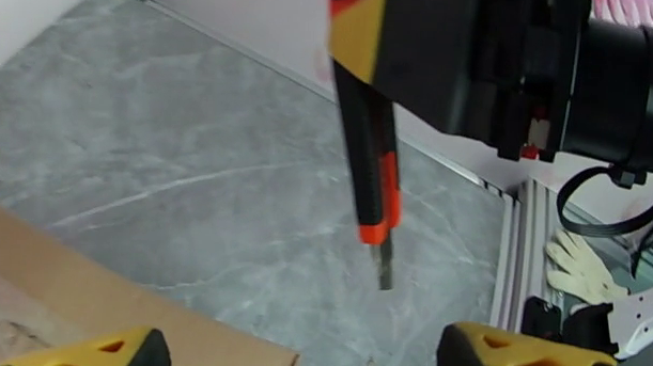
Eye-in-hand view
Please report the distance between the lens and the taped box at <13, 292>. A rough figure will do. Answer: approx. 20 centimeters
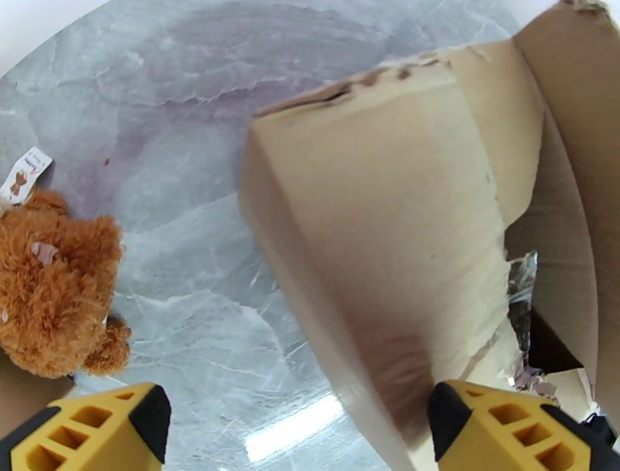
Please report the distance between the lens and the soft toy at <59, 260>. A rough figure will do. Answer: approx. 13 centimeters
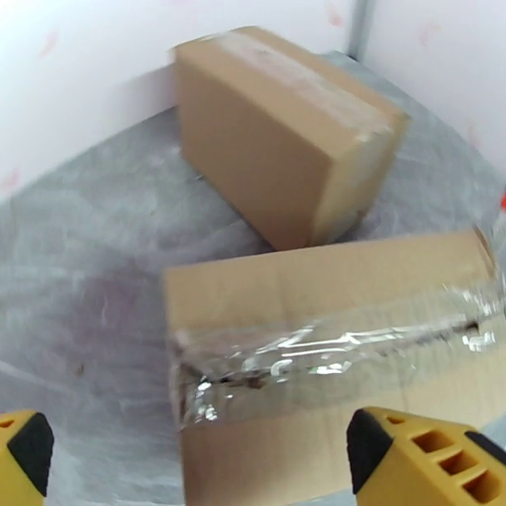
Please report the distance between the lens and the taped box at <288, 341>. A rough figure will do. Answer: approx. 17 centimeters
